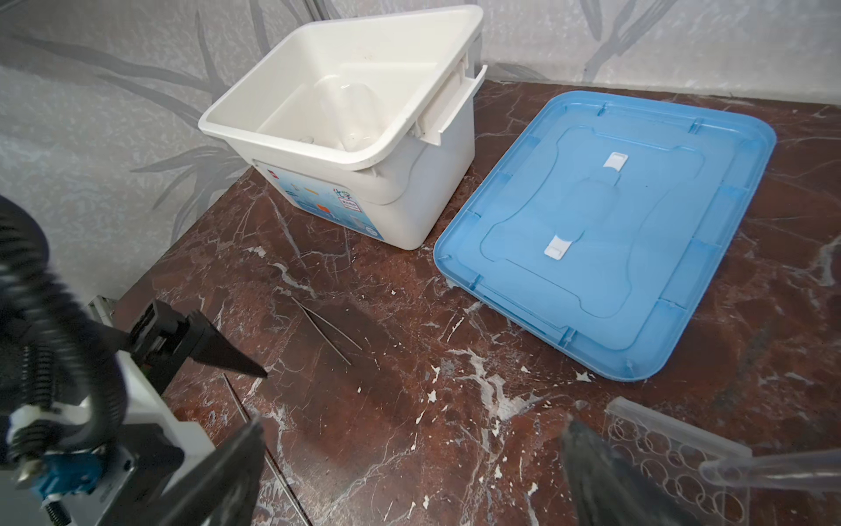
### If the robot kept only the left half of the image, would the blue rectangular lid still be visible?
No

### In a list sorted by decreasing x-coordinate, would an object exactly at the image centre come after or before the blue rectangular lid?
After

